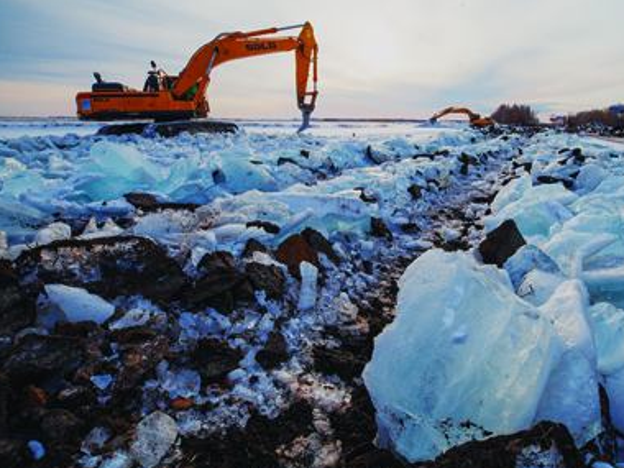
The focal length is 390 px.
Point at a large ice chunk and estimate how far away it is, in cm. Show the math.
Pixel: (457, 358)
Edges: (409, 460), (498, 270)
Size in pixels = sqrt((498 - 409)**2 + (460 - 270)**2) = 210 px
Actual size ~ 77.8 cm
Distance from the camera = focal length * actual size / size in pixels = 390 * 77.8 / 210 = 144.5 cm
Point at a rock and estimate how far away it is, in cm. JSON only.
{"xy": [508, 462], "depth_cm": 114.3}
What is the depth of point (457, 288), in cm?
156.0
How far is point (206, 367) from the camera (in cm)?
171.0
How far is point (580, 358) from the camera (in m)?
1.44
